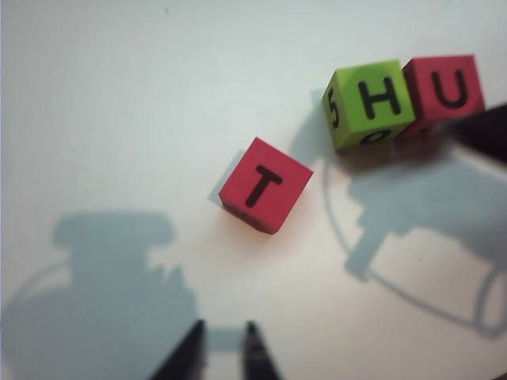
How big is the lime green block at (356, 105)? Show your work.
Actual size ≈ 6.5 cm
Edge pixels: (326, 113), (408, 93)
Size in the image = √((408 − 326)² + (113 − 93)²) = 84 px
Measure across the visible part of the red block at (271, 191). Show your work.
Actual size ≈ 4.9 cm
Edge pixels: (234, 169), (293, 204)
Size in the image = √((293 − 234)² + (204 − 169)²) = 69 px
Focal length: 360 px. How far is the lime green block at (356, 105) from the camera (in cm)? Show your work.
Depth = focal length × actual size ÷ size in the image = 360 × 6.5 ÷ 84 = 27.9 cm
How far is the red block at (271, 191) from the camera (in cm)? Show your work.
Depth = focal length × actual size ÷ size in the image = 360 × 4.9 ÷ 69 = 25.6 cm
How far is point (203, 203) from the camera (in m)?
0.30
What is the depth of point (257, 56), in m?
0.33
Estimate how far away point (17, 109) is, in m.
0.31
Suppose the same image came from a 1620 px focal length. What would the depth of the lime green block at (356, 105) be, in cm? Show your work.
Depth = focal length × actual size ÷ size in the image = 1620 × 6.5 ÷ 84 = 125.4 cm
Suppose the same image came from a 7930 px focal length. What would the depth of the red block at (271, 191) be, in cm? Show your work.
Depth = focal length × actual size ÷ size in the image = 7930 × 4.9 ÷ 69 = 563.1 cm
